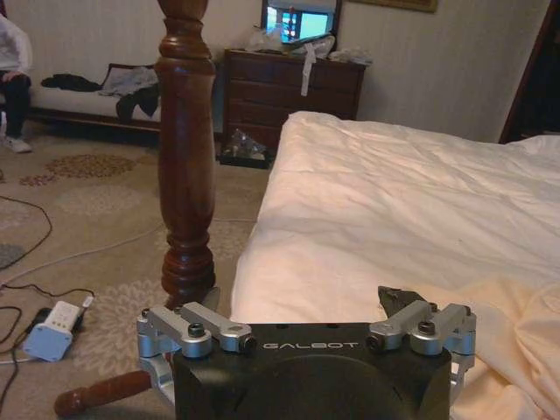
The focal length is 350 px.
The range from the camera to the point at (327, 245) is 45.8cm.
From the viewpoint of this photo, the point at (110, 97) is 281.8cm away.
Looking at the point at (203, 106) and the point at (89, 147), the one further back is the point at (89, 147).
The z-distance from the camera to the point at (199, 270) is 64.8cm.
